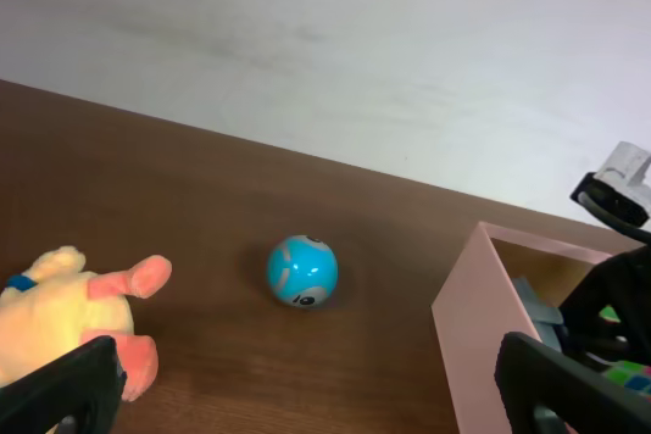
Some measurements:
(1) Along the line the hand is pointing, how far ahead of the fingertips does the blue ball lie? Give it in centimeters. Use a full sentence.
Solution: Ignoring sideways offset, the blue ball is ahead of the fingertips along the gripper's axis by 19.4 cm.
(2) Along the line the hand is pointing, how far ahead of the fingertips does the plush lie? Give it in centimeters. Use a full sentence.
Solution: Ignoring sideways offset, the plush is ahead of the fingertips along the gripper's axis by 9.6 cm.
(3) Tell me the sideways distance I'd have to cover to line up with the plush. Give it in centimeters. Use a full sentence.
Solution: Seen from the wrist camera, the plush is offset from the fingertips by 13.3 cm to the left.
